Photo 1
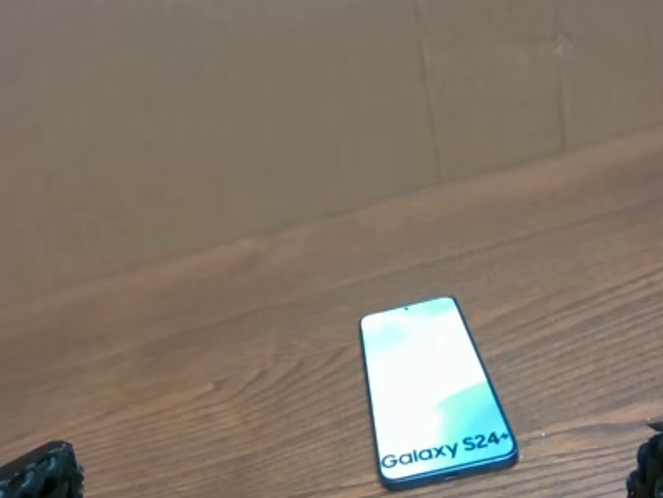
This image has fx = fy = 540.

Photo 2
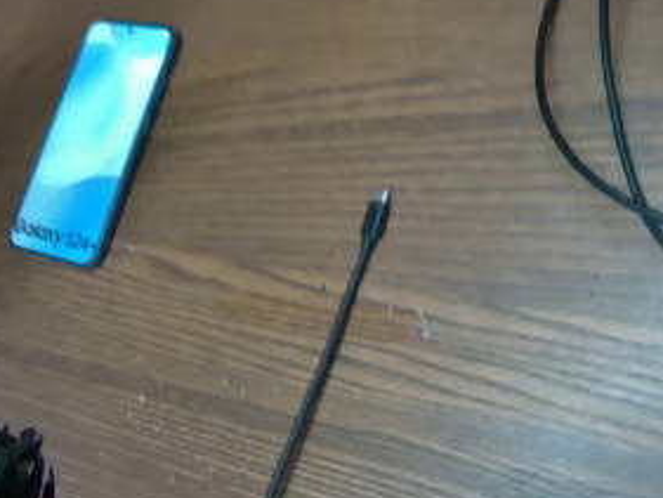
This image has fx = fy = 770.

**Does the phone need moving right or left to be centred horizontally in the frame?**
right

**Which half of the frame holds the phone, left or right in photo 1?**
right

